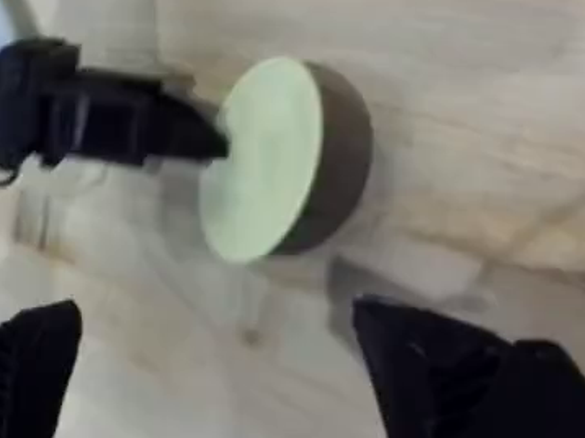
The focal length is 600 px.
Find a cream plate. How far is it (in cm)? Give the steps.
Pixel: (265, 160)
Endpoints: (230, 150), (363, 190)
Span in pixels = sqrt((363 - 230)^2 + (190 - 150)^2) = 139 px
Physical span: about 8.2 cm
Depth = focal length * physical span / span in pixels = 600 * 8.2 / 139 = 35.4 cm
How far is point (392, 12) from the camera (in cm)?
31.9
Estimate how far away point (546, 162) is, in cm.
28.1
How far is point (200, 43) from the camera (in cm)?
38.6
